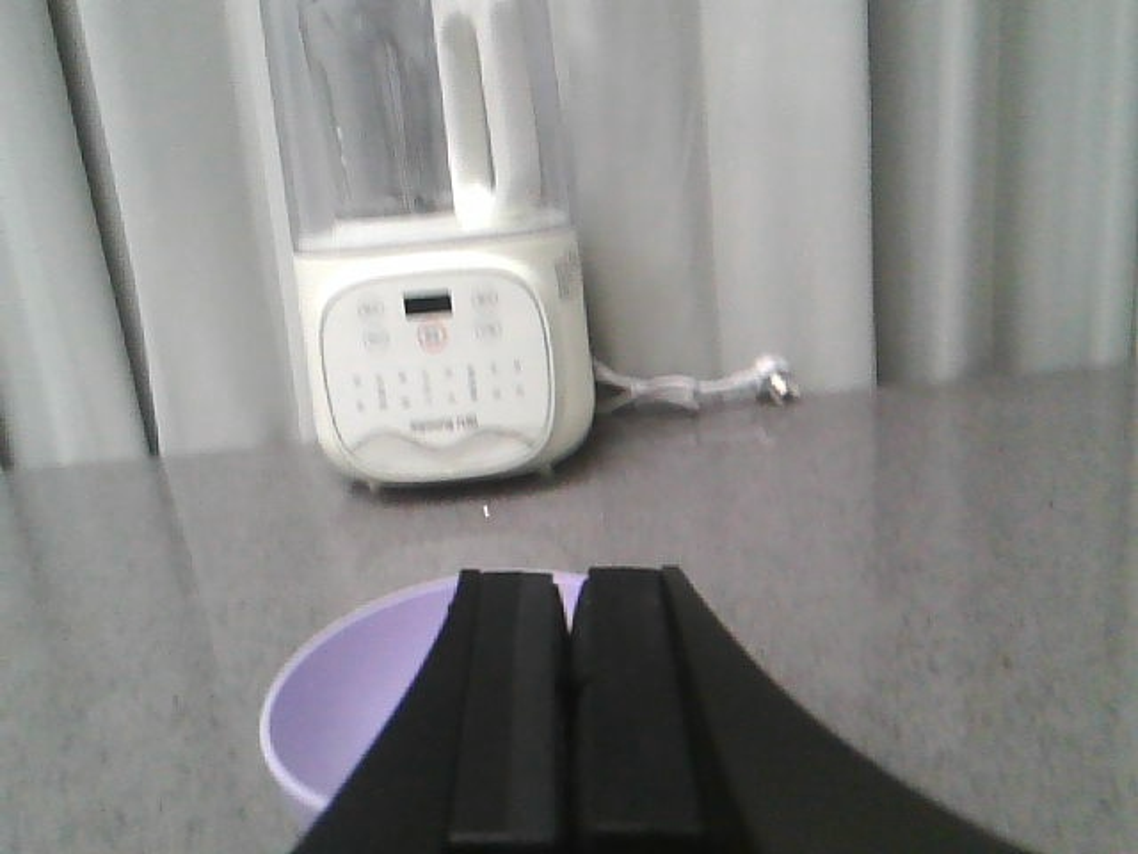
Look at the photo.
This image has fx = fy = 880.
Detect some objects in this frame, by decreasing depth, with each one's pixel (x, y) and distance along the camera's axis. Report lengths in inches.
white curtain: [861, 193], 28.7 in
white blender: [438, 273], 21.8 in
purple bowl: [326, 707], 11.8 in

